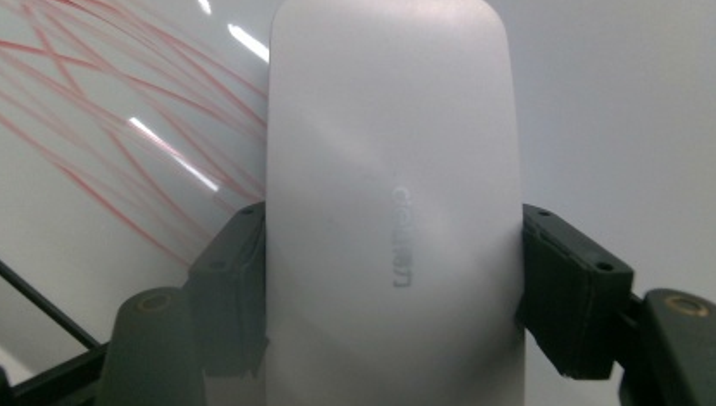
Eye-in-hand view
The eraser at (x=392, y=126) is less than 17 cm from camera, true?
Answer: Yes
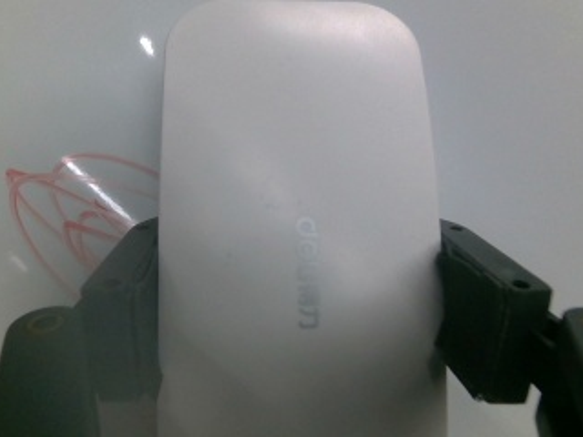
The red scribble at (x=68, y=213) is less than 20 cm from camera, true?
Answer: Yes
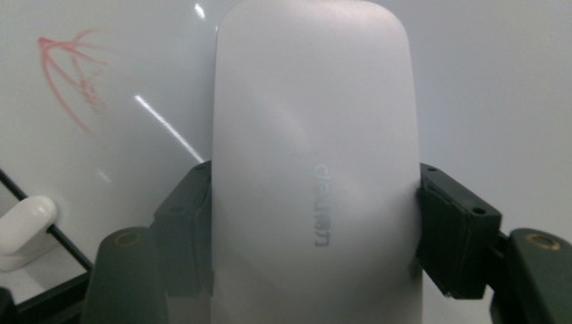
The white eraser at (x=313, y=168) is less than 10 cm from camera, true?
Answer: Yes
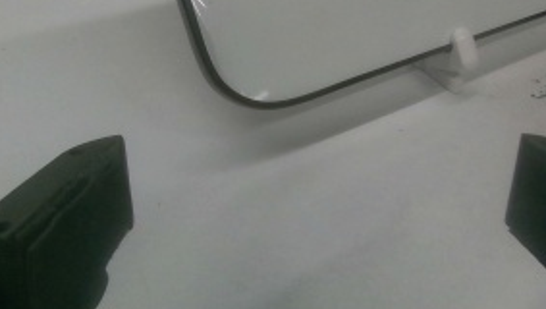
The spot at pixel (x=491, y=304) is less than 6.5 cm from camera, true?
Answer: No
